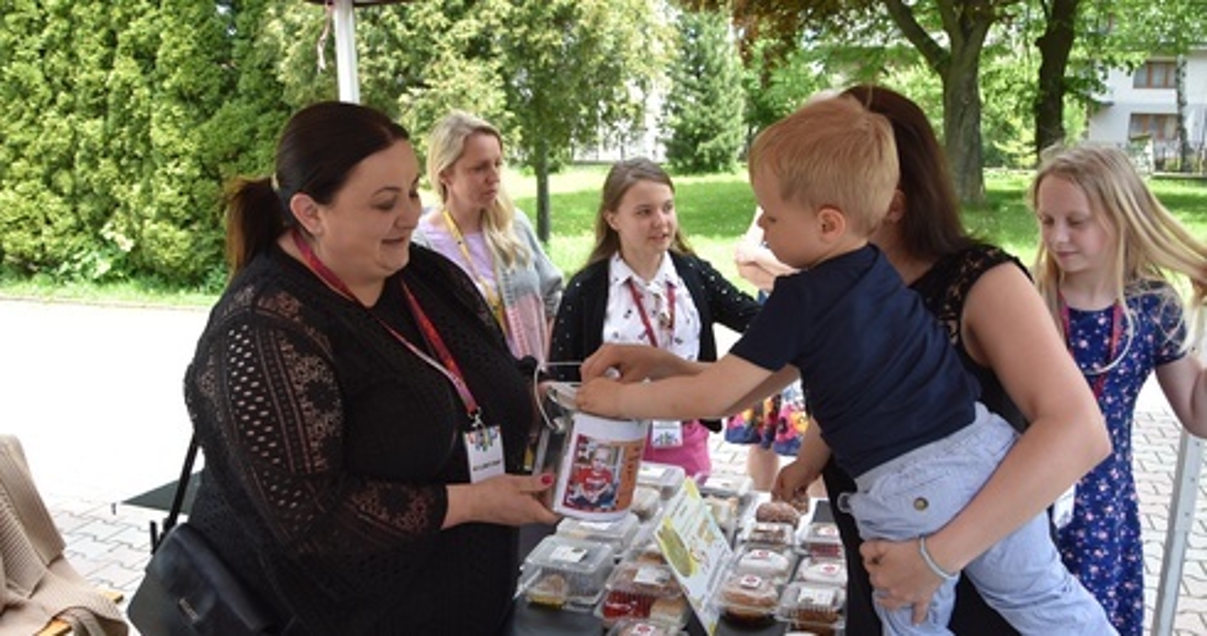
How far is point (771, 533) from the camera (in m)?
2.200
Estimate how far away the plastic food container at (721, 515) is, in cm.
225.3
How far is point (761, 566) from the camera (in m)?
2.027
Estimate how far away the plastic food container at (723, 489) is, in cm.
246.1
